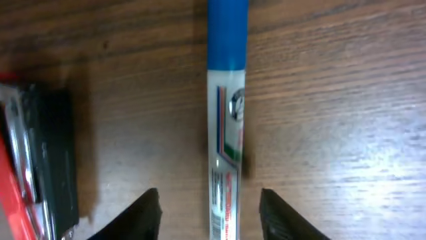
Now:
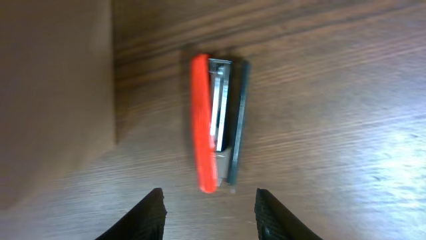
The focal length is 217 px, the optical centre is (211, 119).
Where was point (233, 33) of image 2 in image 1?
[42, 44]
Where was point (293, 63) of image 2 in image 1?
[122, 96]
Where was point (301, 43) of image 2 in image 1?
[129, 69]
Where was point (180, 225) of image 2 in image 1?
out of view
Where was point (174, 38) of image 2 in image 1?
out of view
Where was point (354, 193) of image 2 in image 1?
out of view
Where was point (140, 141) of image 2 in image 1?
out of view
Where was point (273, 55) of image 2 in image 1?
[96, 81]
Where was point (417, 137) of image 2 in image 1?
hidden
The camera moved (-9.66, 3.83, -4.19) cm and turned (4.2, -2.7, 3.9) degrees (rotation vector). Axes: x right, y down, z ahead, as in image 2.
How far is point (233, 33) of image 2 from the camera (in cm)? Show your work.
In image 1: (42, 44)
Lens distortion: small
Corrected for the turn = (42, 44) rotated by (-4.2, 2.7, -3.9) degrees = (57, 74)
Shift in x = 57 - 233 = -176 px
Pixels from centre = 57 - 211 = -154 px
Depth = (focal length × move right - pixels from centre × move ahead) / shift = (217 × (-9.66) - (-154) × (-4.19)) / (-176) = (-2096.22 - 645.26) / (-176) = -2741.48 / (-176) = 15.6 cm
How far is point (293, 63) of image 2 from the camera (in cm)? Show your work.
In image 1: (122, 96)
Lens distortion: small
Corrected for the turn = (122, 96) rotated by (-4.2, 2.7, -3.9) degrees = (133, 118)
Shift in x = 133 - 293 = -160 px
Pixels from centre = 133 - 211 = -78 px
Depth = (focal length × move right - pixels from centre × move ahead) / shift = (217 × (-9.66) - (-78) × (-4.19)) / (-160) = (-2096.22 - 326.82) / (-160) = -2423.04 / (-160) = 15.1 cm
